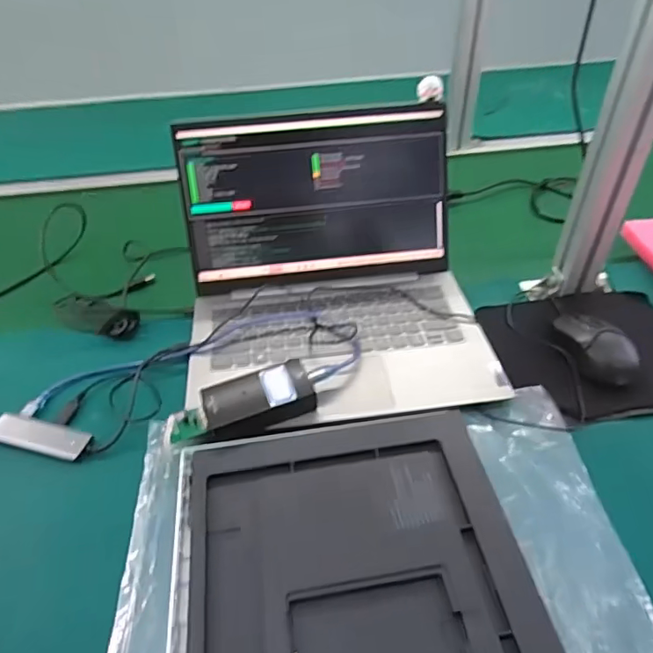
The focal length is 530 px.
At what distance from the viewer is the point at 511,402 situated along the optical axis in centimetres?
52.7

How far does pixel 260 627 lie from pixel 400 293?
0.401m

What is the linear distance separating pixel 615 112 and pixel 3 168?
132.7 centimetres

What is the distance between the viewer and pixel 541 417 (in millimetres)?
510

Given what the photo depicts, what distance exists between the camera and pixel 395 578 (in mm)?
389

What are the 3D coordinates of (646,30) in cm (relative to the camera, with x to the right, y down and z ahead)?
(28.0, -25.9, 45.7)

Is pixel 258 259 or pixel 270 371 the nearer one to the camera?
pixel 270 371

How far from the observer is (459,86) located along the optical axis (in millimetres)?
926

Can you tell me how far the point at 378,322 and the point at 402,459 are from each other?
192mm

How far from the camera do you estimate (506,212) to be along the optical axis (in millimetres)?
874

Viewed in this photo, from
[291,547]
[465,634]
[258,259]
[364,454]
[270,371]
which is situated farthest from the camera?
[258,259]

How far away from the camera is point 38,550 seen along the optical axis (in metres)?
0.456

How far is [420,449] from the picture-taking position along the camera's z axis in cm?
46.5

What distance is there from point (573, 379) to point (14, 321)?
2.252 feet

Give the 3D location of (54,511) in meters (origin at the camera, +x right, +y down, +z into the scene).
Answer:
(-0.245, 0.167, 0.475)

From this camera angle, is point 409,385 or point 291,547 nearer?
point 291,547

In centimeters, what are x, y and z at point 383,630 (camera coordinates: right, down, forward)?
(4.0, 21.1, 36.8)

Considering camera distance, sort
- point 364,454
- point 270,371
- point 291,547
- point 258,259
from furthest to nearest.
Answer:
point 258,259, point 270,371, point 364,454, point 291,547

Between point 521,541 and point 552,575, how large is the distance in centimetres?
3.1

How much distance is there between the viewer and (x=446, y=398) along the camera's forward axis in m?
0.522

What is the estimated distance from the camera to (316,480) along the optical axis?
0.447 metres

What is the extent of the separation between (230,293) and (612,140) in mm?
450

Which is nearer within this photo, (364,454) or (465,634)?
(465,634)
